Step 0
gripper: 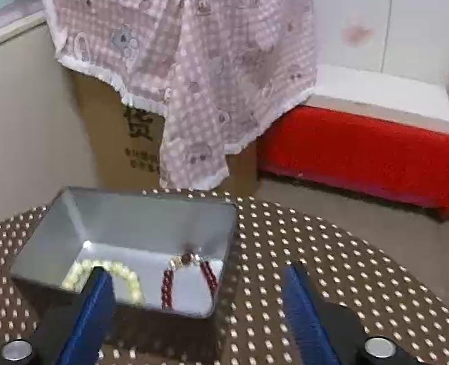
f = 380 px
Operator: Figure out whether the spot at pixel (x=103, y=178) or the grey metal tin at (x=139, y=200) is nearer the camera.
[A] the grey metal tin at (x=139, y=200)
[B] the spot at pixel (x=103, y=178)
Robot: [A]
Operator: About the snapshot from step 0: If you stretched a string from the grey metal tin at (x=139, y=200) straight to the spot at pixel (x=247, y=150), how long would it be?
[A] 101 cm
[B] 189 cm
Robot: [A]
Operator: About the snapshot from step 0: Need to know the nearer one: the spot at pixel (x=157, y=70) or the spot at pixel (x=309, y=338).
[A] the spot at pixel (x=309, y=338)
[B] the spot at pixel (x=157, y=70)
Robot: [A]
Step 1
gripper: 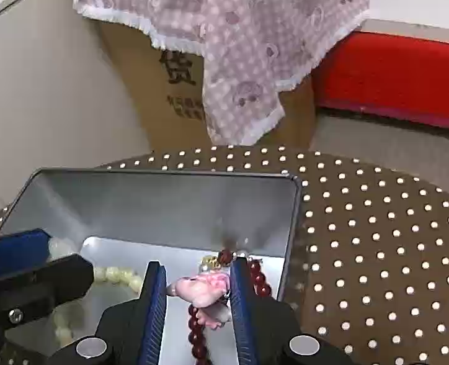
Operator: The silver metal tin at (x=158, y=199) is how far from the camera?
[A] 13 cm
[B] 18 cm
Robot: [B]
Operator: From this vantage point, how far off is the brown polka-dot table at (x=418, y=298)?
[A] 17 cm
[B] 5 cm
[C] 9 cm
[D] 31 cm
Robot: [A]
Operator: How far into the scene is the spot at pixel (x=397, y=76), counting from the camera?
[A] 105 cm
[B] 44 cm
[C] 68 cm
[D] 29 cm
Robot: [A]
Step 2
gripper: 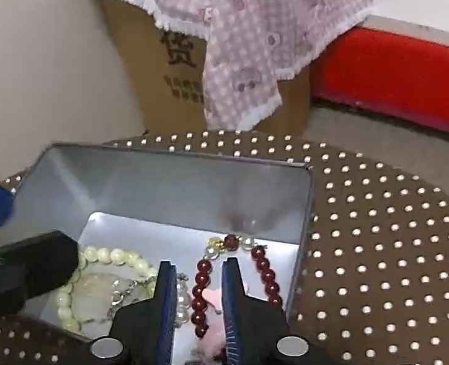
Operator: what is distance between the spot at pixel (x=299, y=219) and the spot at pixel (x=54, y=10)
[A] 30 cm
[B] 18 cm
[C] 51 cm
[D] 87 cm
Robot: [D]
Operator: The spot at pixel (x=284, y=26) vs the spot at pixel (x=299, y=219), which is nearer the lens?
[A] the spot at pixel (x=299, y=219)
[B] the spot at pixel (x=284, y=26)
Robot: [A]
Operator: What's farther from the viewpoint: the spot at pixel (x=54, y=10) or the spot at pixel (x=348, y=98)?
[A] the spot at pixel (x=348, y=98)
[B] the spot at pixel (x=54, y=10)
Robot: [A]
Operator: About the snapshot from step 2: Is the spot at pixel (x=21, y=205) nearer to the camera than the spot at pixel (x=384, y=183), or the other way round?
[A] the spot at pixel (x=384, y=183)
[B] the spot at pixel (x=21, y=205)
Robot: [B]
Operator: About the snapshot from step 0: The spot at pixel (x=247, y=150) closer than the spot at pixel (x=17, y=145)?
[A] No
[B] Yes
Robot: [A]
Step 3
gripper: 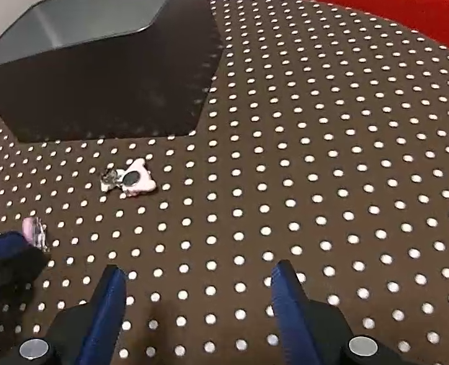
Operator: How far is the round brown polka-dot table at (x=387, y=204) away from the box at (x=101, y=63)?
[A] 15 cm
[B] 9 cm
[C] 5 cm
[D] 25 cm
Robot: [A]
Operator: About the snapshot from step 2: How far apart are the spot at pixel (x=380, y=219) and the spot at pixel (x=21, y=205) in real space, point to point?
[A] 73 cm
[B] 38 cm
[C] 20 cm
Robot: [C]
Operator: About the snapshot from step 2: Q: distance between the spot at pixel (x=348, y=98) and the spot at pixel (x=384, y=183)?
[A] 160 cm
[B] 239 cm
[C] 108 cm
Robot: [C]
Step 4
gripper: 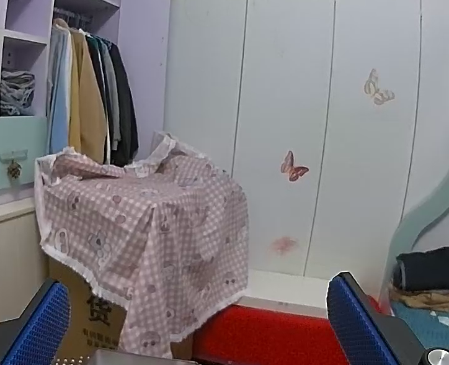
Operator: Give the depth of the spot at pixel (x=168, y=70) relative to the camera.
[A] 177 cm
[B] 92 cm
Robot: [A]
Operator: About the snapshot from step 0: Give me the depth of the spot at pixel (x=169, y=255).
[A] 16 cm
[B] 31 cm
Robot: [B]
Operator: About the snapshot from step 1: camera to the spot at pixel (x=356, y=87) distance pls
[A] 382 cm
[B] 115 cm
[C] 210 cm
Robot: [B]
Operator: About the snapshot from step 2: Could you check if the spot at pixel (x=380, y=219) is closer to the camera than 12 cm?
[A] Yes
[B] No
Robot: [B]
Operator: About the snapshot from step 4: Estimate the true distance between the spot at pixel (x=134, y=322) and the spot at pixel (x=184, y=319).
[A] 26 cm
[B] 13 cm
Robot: [A]
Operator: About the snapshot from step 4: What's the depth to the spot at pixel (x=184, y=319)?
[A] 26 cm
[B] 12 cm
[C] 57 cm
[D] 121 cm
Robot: [D]
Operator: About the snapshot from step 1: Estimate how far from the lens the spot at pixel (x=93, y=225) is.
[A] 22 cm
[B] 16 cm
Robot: [A]
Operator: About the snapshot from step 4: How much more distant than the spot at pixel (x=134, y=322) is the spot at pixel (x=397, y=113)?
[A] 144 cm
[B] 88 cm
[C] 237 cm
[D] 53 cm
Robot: [D]
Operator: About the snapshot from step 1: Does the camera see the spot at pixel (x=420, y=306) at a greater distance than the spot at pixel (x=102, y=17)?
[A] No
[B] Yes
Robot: [A]
